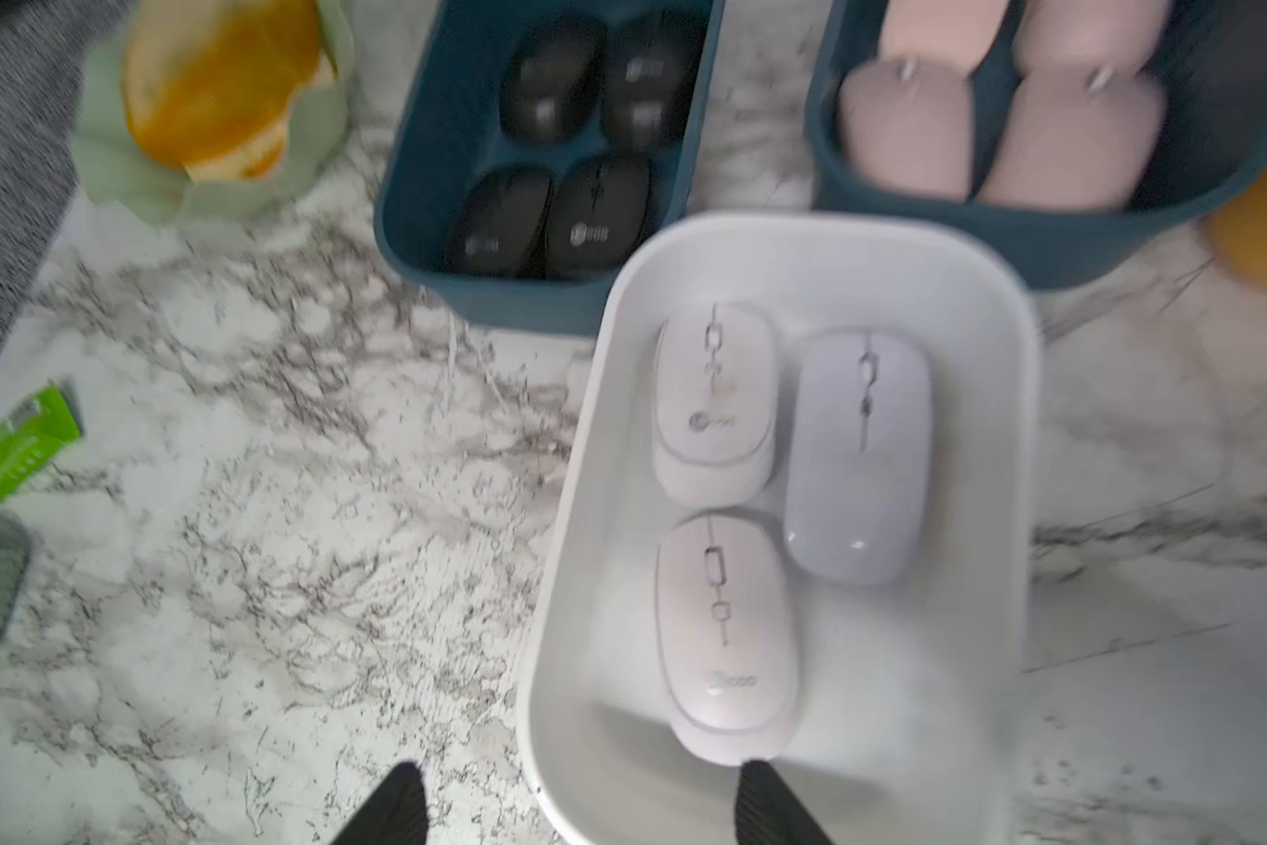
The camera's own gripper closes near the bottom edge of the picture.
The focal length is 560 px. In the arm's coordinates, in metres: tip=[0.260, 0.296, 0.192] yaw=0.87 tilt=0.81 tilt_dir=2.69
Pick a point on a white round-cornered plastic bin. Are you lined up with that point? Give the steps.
White round-cornered plastic bin: pixel (894, 764)
Where the gripper would land if lowered straight down: (679, 734)
Gap right in the image ≈ 0.088 m
Gap up in the image ≈ -0.011 m
Image right, in the arm's axes = (cos(yaw), sin(yaw)) = (cos(0.87), sin(0.87)) = (0.645, 0.764)
Image up, in the arm's axes = (-sin(yaw), cos(yaw)) = (-0.764, 0.645)
Move = gap right × image right + gap up × image up = 0.088 × (0.645, 0.764) + (-0.011) × (-0.764, 0.645) = (0.065, 0.060) m
Goal = tip + move = (0.260, 0.296) + (0.065, 0.060) = (0.325, 0.356) m
Length of the move = √(0.065² + 0.060²) = 0.088 m
Lined up (within 0.02 m)? 0.088 ≥ 0.02, so no
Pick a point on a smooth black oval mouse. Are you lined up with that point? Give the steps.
Smooth black oval mouse: pixel (600, 205)
Where the gripper would land if lowered straight down: (679, 734)
Gap right in the image ≈ -0.030 m
Gap up in the image ≈ 0.249 m
Image right, in the arm's axes = (cos(yaw), sin(yaw)) = (cos(0.87), sin(0.87)) = (0.645, 0.764)
Image up, in the arm's axes = (-sin(yaw), cos(yaw)) = (-0.764, 0.645)
Move = gap right × image right + gap up × image up = -0.030 × (0.645, 0.764) + 0.249 × (-0.764, 0.645) = (-0.210, 0.138) m
Goal = tip + move = (0.260, 0.296) + (-0.210, 0.138) = (0.050, 0.434) m
Length of the move = √((-0.210)² + 0.138²) = 0.251 m
Lined up (within 0.02 m)? 0.251 ≥ 0.02, so no
